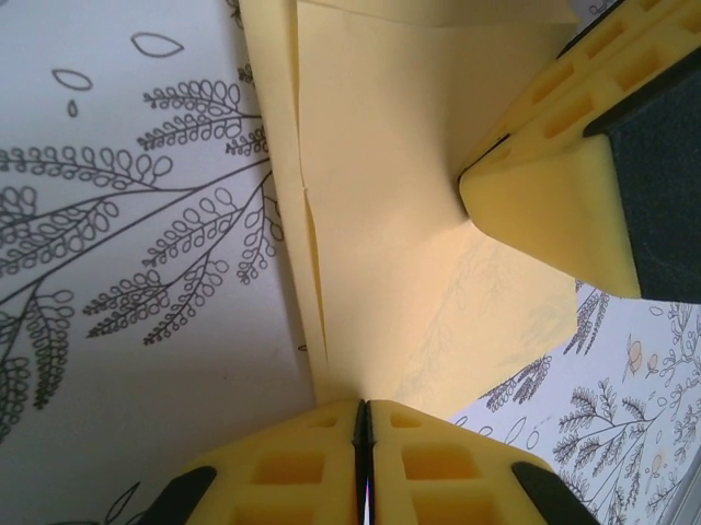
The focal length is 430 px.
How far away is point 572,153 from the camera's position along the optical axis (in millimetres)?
68

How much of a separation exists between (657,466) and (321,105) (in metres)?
0.229

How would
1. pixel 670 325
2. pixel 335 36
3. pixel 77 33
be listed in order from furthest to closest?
pixel 670 325 → pixel 335 36 → pixel 77 33

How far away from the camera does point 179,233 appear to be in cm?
7.0

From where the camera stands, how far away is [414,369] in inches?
4.05

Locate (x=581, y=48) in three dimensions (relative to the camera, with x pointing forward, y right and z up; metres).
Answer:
(0.092, 0.049, 0.047)

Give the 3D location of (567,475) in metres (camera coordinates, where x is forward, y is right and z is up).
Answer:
(0.151, 0.077, -0.076)

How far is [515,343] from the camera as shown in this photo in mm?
125

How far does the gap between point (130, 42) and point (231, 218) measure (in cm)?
3.0

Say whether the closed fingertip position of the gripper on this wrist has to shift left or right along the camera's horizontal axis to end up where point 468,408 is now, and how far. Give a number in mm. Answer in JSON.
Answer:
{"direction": "right", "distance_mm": 29}

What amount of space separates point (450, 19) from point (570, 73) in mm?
29

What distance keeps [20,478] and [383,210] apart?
0.075 meters

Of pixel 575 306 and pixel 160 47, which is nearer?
pixel 160 47

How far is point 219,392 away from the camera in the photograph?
3.01 inches

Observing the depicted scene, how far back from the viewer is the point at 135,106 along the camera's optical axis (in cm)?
6.4

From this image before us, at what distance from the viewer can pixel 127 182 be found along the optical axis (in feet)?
0.212

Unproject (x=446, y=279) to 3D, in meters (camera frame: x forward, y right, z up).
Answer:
(0.105, 0.023, -0.004)

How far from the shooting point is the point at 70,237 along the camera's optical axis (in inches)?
2.41

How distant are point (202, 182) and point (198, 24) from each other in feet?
0.082

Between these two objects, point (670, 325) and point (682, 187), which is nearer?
point (682, 187)

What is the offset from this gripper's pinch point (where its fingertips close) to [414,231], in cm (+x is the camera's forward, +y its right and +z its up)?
(0.2, 1.2, 4.2)

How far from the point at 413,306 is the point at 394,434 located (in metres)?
0.034

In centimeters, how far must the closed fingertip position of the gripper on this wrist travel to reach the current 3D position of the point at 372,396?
0.5

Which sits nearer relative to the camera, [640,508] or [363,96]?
[363,96]

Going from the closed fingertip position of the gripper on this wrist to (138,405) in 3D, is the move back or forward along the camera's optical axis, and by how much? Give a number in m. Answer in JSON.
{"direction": "back", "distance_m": 0.025}

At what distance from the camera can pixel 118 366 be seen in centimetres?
6.7

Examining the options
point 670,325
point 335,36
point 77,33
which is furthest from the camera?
point 670,325
